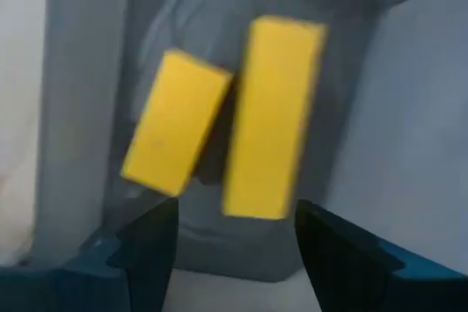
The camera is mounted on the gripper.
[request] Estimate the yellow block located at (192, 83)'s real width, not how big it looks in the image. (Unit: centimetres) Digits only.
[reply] 3.1
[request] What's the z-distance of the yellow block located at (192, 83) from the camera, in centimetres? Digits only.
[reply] 13.0
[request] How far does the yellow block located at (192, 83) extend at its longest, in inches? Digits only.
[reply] 2.5
